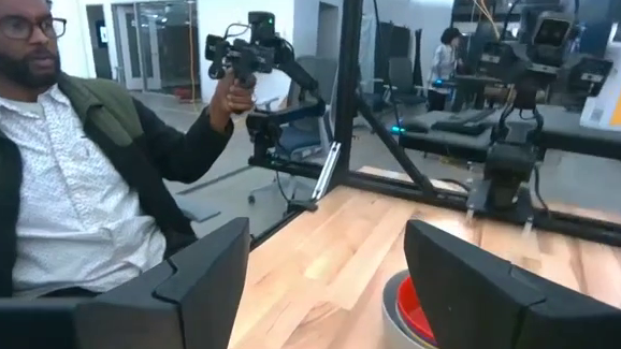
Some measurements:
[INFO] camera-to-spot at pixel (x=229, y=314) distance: 8.6 centimetres
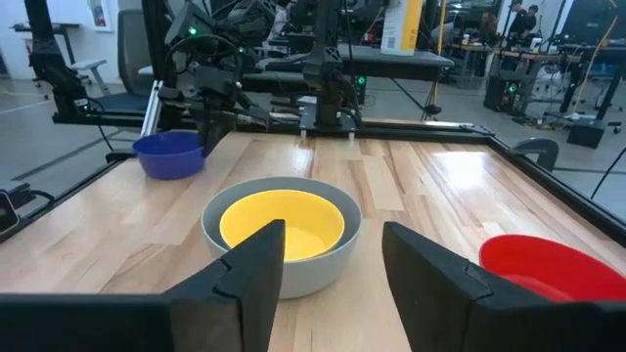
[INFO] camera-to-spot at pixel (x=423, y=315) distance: 7.7 centimetres
